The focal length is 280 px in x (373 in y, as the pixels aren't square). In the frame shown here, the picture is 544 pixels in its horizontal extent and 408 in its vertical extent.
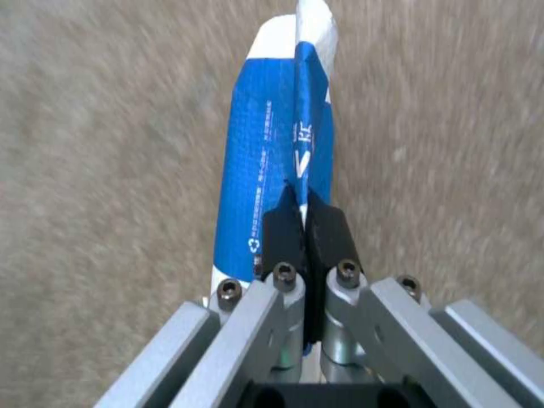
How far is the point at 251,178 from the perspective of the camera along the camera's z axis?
13.6 cm

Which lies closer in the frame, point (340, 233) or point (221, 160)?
point (340, 233)

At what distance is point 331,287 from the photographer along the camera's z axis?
92 millimetres

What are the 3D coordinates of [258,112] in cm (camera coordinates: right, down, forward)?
(-0.7, -3.4, 13.7)

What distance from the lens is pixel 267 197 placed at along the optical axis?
133mm

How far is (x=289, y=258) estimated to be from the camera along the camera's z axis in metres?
0.100

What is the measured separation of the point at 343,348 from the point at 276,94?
9.0 cm

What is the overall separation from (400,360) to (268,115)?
9.7cm

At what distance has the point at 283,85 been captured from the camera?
0.444 ft

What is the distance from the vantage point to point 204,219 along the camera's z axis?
0.490 ft

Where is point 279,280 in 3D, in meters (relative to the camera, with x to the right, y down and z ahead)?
(0.002, 0.019, 0.090)

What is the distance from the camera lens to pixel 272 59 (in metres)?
0.139

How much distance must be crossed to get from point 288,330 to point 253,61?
0.102 metres

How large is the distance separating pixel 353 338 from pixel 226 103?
0.369 ft

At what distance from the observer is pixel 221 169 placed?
0.510 ft

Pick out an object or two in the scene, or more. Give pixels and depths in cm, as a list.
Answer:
- blue-white carton [266, 158]: 13.5 cm
